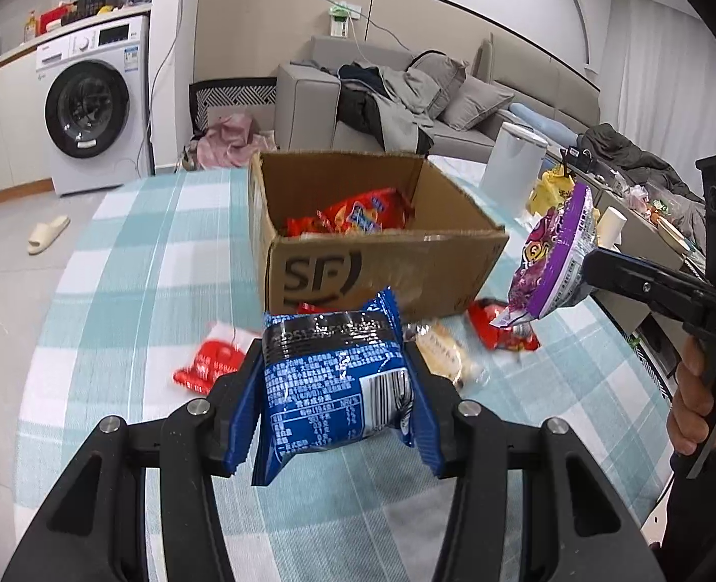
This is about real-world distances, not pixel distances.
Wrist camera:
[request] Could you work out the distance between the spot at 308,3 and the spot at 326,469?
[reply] roughly 260.1 cm
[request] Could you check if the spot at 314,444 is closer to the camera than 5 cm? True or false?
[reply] False.
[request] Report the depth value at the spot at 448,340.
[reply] It's 33.4 cm away.
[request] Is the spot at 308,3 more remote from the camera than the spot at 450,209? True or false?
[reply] True.
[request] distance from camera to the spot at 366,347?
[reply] It's roughly 10.3 cm from the lens.
